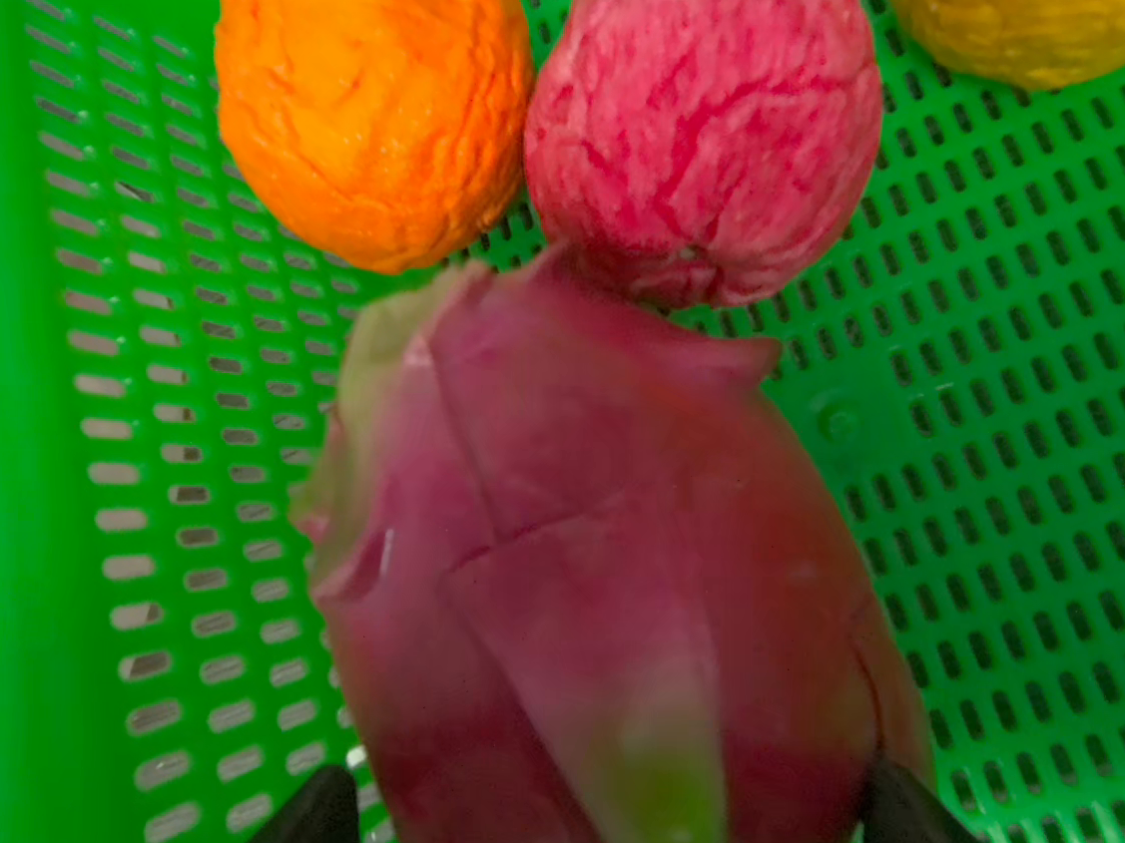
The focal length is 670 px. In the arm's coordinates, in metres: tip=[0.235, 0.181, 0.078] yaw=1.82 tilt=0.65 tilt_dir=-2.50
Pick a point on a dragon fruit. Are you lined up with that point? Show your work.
Dragon fruit: at (590, 600)
Going straight down, the gripper lands at: (629, 795)
Offset right in the picture ≈ 0.003 m
Offset up in the picture ≈ 0.029 m
Picture right, in the arm's axes = (cos(yaw), sin(yaw)) = (cos(1.82), sin(1.82)) = (-0.247, 0.969)
Picture up, in the arm's axes = (-sin(yaw), cos(yaw)) = (-0.969, -0.247)
Move = offset right * picture right + offset up * picture up = 0.003 * (-0.247, 0.969) + 0.029 * (-0.969, -0.247) = (-0.029, -0.004) m
New position = tip + move = (0.235, 0.181) + (-0.029, -0.004) = (0.206, 0.177) m
Distance to move = sqrt((-0.029)^2 + (-0.004)^2) = 0.029 m
Lined up (within 0.02 m)? 0.029 >= 0.02, so no
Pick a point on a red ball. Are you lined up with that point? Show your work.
Red ball: at (705, 91)
Going straight down, the gripper lands at: (629, 795)
Offset right in the picture ≈ 0.011 m
Offset up in the picture ≈ 0.103 m
Picture right, in the arm's axes = (cos(yaw), sin(yaw)) = (cos(1.82), sin(1.82)) = (-0.247, 0.969)
Picture up, in the arm's axes = (-sin(yaw), cos(yaw)) = (-0.969, -0.247)
Move = offset right * picture right + offset up * picture up = 0.011 * (-0.247, 0.969) + 0.103 * (-0.969, -0.247) = (-0.103, -0.015) m
New position = tip + move = (0.235, 0.181) + (-0.103, -0.015) = (0.132, 0.166) m
Distance to move = sqrt((-0.103)^2 + (-0.015)^2) = 0.104 m
Lined up (within 0.02 m)? 0.104 >= 0.02, so no
